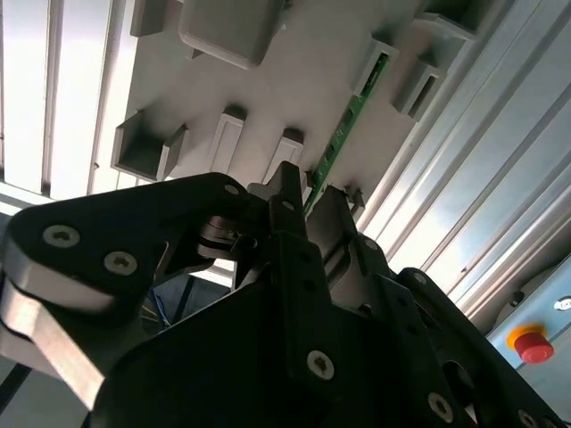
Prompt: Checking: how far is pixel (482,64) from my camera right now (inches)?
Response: From the viewpoint of this photo, pixel (482,64) is 10 in away.

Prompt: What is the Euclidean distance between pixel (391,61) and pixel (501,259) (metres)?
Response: The actual distance between pixel (391,61) and pixel (501,259) is close to 0.23 m.

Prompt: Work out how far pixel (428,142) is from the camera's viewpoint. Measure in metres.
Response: Seen from the camera, pixel (428,142) lies at a depth of 0.28 m.

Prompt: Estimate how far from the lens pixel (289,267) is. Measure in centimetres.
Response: The camera is separated from pixel (289,267) by 9 cm.

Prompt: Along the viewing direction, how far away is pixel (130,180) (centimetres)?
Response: Relative to the camera, pixel (130,180) sits at a depth of 31 cm.

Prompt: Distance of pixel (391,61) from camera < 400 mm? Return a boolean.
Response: true

